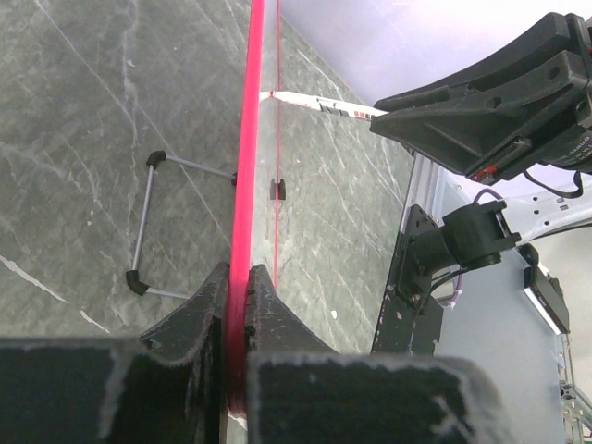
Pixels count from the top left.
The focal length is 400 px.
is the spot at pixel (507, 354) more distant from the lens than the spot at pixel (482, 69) Yep
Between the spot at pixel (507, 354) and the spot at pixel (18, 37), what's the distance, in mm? About 868 mm
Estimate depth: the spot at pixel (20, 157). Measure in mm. About 322 mm
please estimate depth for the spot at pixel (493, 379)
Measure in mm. About 691 mm
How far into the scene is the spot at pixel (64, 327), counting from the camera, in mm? About 300 mm
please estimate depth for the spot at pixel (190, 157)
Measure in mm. About 443 mm
